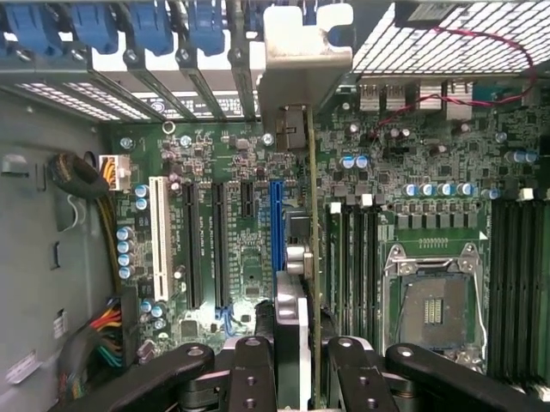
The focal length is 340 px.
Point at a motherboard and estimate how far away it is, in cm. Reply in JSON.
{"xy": [215, 206], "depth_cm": 23.8}
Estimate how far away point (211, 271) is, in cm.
24.4
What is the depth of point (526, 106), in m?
0.227
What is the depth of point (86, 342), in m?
0.190
